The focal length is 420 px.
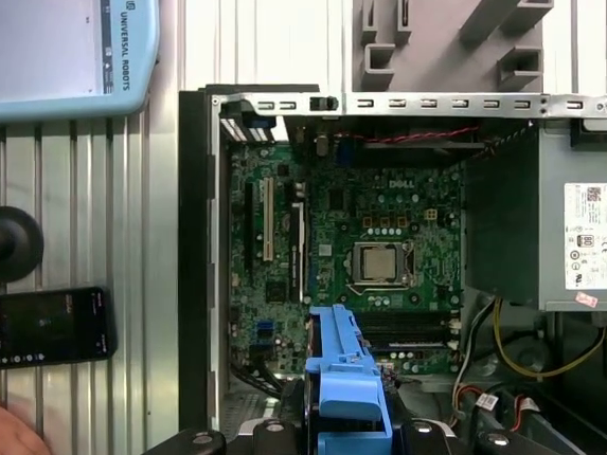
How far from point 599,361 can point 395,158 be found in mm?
259

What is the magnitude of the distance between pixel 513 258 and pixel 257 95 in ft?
0.784

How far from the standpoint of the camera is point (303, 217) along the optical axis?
0.372 meters

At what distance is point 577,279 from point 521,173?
90 mm

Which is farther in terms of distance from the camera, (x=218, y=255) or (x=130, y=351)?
(x=130, y=351)

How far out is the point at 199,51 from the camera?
463mm

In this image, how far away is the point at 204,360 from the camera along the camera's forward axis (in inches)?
11.29

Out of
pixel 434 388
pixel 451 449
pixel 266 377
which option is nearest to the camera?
pixel 451 449

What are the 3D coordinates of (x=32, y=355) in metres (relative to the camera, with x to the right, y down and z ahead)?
(-0.290, 0.137, 0.450)

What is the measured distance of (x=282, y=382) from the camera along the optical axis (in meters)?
0.378

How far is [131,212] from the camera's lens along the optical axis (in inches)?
18.13

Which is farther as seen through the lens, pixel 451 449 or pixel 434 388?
pixel 434 388

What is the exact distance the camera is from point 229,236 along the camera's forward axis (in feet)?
1.451

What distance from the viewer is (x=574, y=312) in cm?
40.8

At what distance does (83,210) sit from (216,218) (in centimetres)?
24.8

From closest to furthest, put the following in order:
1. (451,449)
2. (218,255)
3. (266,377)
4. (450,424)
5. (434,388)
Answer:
(451,449), (218,255), (266,377), (450,424), (434,388)

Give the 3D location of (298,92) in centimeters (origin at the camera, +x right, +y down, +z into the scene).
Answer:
(-0.4, -9.9, 30.9)

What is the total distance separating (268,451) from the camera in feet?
0.317

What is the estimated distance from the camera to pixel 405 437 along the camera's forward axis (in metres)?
0.105

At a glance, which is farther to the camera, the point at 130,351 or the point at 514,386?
the point at 130,351

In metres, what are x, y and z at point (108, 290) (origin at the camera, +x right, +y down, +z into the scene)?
(-0.211, 0.068, 0.457)

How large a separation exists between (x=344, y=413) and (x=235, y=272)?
1.083 feet

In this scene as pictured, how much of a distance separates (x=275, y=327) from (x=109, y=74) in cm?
30.9
